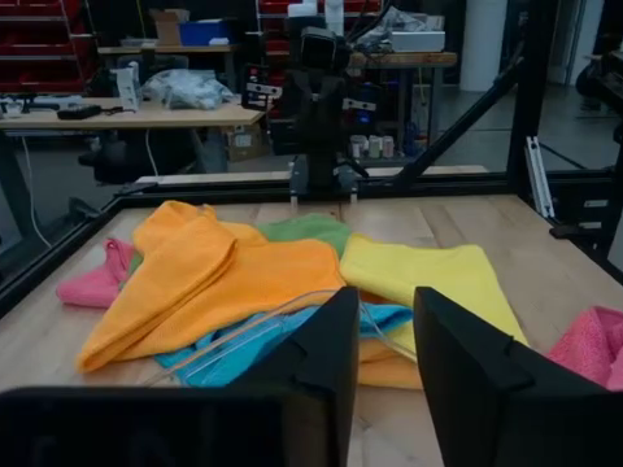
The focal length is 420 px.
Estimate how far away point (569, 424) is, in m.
0.04
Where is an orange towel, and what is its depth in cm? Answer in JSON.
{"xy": [217, 276], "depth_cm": 46.0}
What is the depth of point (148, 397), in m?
0.04
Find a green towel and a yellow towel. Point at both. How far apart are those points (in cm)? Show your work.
Green towel: at (316, 226), depth ~ 63.8 cm
Yellow towel: at (427, 265), depth ~ 53.6 cm
Offset across the image ~ 16.0 cm
Depth offset = 63.8 - 53.6 = 10.2 cm
Distance = sqrt(offset across the image**2 + depth offset**2) = sqrt(16.0**2 + 10.2**2) = 19.0 cm
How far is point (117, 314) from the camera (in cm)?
40.3
